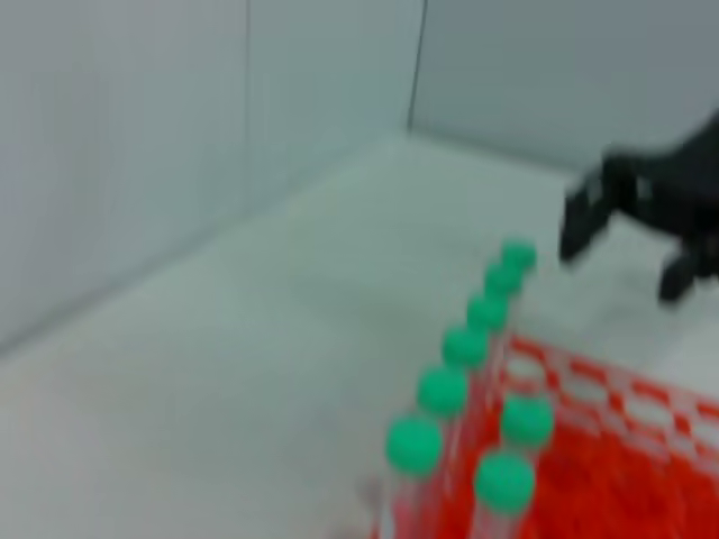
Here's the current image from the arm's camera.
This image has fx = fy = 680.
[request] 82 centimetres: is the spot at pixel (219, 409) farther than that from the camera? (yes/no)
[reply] no
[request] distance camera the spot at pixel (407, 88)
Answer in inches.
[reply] 36.5 inches
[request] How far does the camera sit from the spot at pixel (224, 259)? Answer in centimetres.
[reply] 54.1 centimetres
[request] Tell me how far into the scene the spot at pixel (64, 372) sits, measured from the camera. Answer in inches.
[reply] 16.2 inches
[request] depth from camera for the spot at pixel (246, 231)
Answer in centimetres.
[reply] 58.7 centimetres
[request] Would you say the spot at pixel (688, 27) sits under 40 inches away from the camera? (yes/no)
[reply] yes
